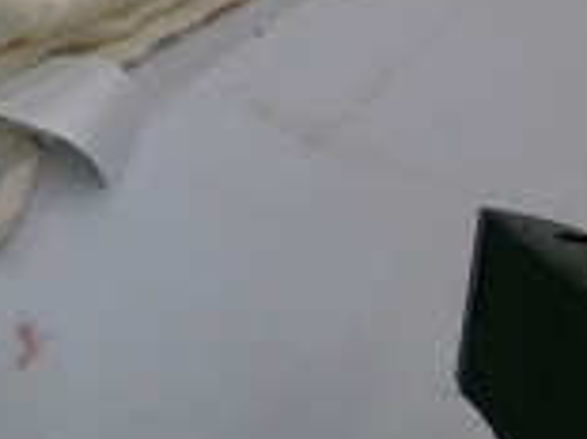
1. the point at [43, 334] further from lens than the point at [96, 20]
No.
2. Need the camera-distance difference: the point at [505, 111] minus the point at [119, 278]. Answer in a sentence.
Seen from the camera, the point at [505, 111] lies further off than the point at [119, 278] by about 59 mm.
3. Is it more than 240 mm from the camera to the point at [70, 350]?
No.
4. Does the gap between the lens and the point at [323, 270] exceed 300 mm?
No.
